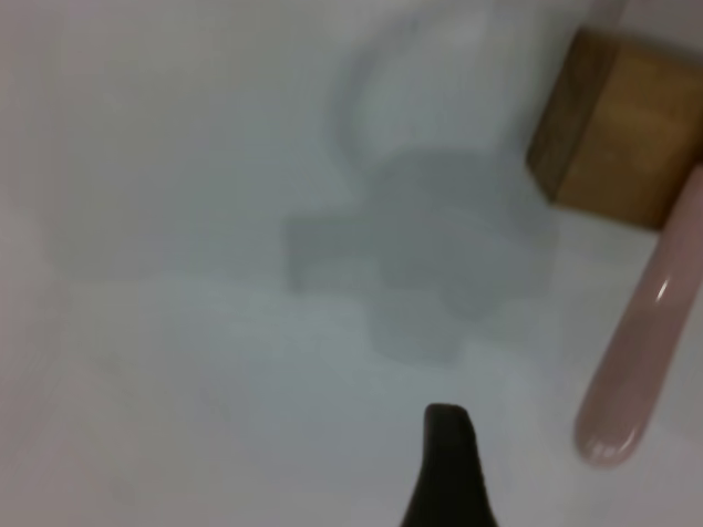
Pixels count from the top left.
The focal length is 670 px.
How far does the point at <645, 217> lie from the point of view of this shot?
Options: 22.3 cm | 8.9 cm | 14.1 cm
14.1 cm
Tell me how far into the scene the point at <638, 278> sits, measured from the camera.
Options: 17.7 cm | 4.9 cm | 7.5 cm | 11.5 cm
17.7 cm
Assess if the pink handle seen at <639, 351> is at a larger distance from the camera than the point at <38, 248>.
Options: Yes | No
No
Estimate the depth separation of the point at <550, 513> relative to the point at <110, 235>.
3.4 cm
Which is the closer of the two, the point at <434, 117> or the point at <354, 424>?
Options: the point at <434, 117> | the point at <354, 424>
the point at <434, 117>
The pink handle seen at <639, 351> to the point at <38, 248>, how far?
Options: 14.9 cm | 9.3 cm
14.9 cm
Give an estimate of the distance between the point at <354, 424> and the point at <110, 235>.
Options: 8.8 cm | 5.2 cm | 3.1 cm
8.8 cm
